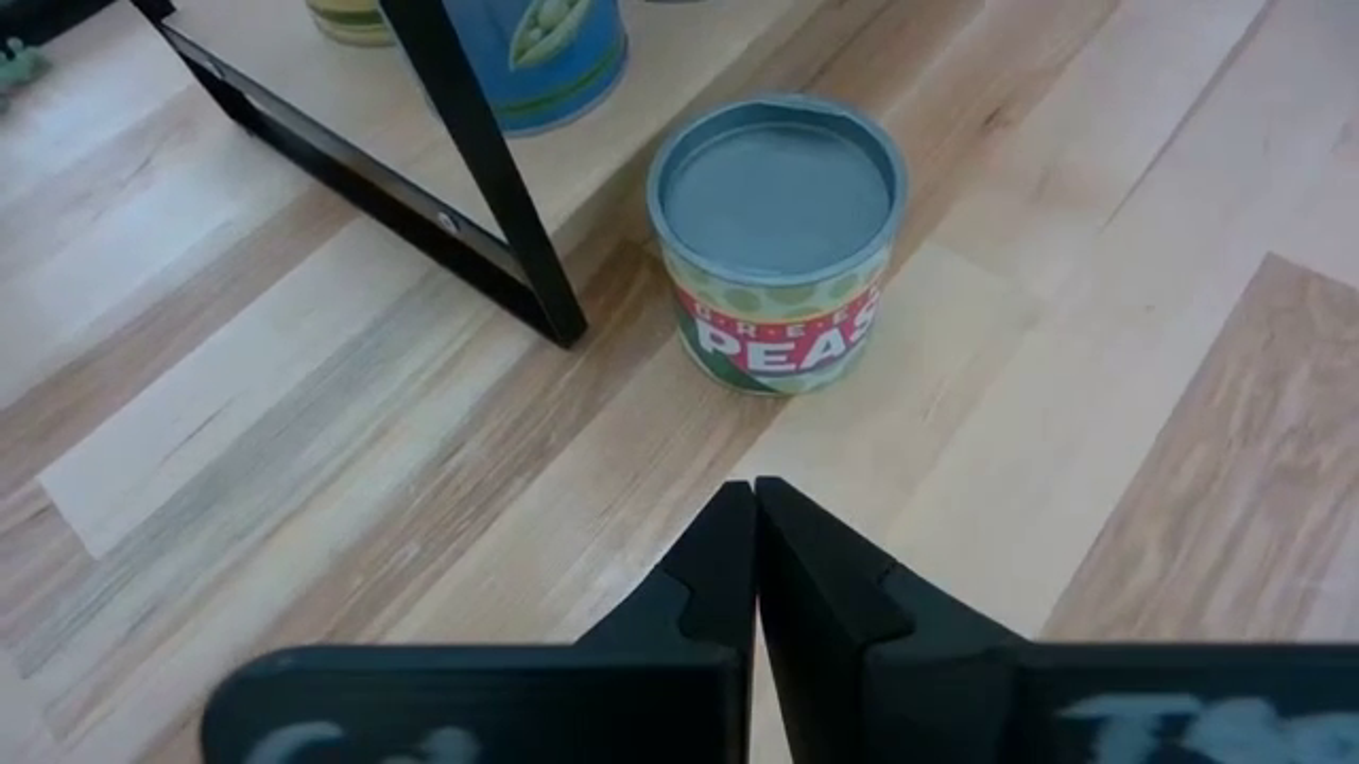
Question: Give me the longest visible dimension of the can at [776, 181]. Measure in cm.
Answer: Around 8.1cm, longest side.

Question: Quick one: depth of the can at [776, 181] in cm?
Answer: Around 17.9cm.

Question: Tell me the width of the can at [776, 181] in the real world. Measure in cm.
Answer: roughly 5.4cm

